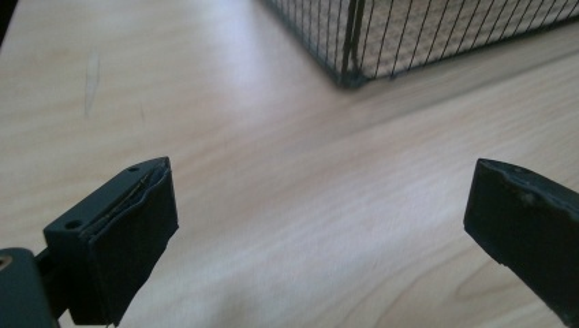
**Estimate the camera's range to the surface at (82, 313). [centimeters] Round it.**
6 centimeters

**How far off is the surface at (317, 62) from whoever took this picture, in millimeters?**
237 millimeters

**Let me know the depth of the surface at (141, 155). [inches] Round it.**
7 inches

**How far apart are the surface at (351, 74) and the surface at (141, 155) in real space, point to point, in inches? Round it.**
6 inches

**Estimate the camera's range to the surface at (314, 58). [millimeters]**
239 millimeters

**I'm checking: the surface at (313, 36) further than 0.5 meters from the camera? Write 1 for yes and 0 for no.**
0

